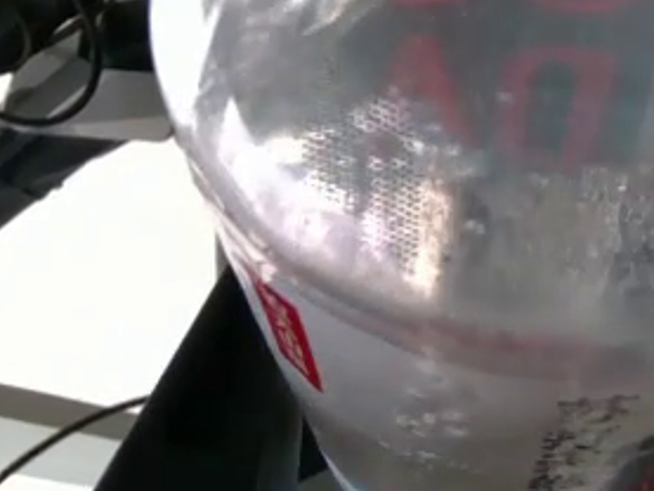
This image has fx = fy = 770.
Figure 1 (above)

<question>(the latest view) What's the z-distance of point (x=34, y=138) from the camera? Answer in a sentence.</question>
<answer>That's 51.1 cm.</answer>
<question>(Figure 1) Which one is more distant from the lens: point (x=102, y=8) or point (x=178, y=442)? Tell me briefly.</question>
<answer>Probably point (x=102, y=8).</answer>
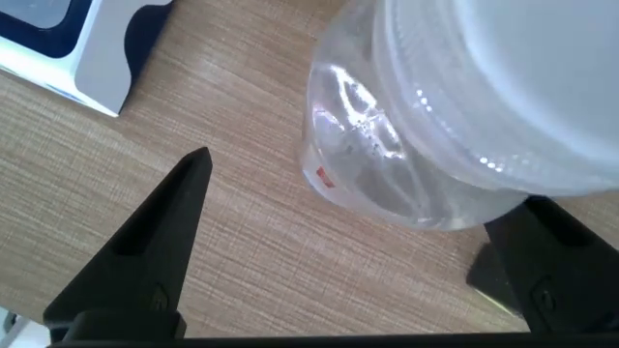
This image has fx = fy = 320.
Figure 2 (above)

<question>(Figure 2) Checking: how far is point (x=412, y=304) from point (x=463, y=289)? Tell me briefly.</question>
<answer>Estimated: 3.8 cm.</answer>
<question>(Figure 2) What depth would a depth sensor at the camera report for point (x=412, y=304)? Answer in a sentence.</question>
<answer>It's roughly 21.8 cm from the lens.</answer>
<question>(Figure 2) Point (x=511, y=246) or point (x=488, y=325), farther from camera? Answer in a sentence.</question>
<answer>The more distant is point (x=488, y=325).</answer>
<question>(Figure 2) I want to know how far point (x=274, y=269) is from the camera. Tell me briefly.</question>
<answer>Roughly 21.4 cm from the viewpoint.</answer>
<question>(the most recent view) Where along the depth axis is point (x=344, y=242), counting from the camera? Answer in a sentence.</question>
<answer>It's about 21.8 cm away.</answer>
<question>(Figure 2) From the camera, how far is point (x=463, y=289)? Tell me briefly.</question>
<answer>Somewhere near 22.1 cm.</answer>
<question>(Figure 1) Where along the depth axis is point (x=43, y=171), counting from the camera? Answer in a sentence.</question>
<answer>I'd say 52.5 cm.</answer>
